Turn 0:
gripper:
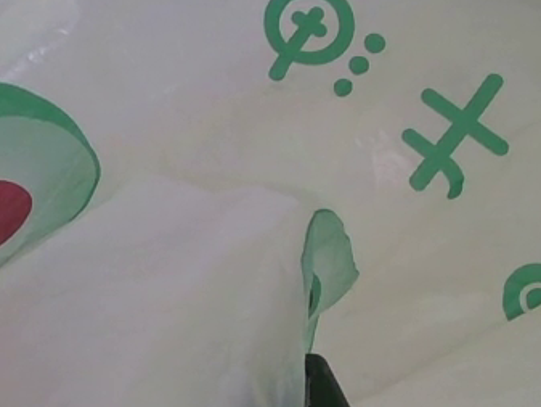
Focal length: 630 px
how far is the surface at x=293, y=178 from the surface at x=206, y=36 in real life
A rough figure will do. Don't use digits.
three inches
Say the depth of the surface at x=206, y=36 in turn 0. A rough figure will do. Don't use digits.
ten inches
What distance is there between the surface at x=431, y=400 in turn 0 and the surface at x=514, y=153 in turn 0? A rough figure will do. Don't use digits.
three inches
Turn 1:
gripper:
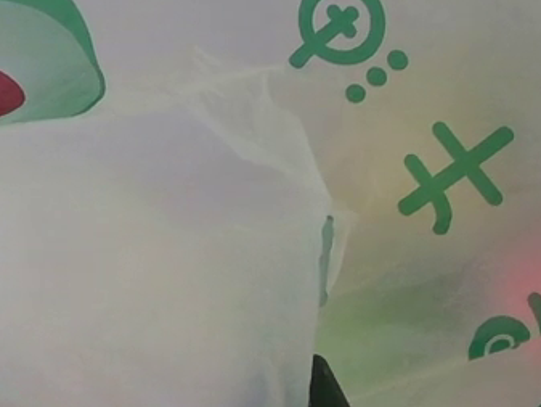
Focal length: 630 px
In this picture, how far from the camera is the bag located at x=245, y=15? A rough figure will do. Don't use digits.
eight inches
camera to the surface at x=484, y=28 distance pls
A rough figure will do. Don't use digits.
seven inches
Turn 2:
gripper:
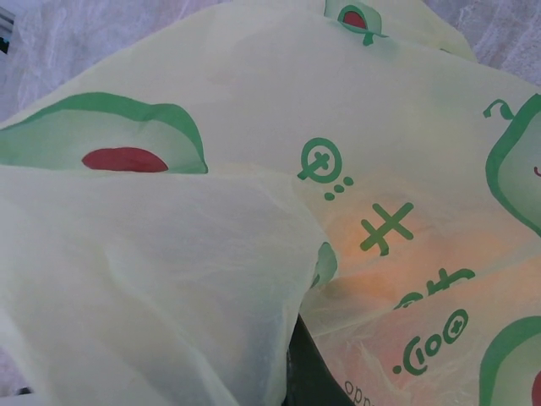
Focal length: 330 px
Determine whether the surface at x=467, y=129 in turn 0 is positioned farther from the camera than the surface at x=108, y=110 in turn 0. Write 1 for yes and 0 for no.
0
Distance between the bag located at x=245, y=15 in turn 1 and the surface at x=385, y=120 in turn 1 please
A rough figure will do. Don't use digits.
two inches
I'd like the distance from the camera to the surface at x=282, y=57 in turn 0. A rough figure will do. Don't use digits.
nine inches
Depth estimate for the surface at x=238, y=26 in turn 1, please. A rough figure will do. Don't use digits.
eight inches
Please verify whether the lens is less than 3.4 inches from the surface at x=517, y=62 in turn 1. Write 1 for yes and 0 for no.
0
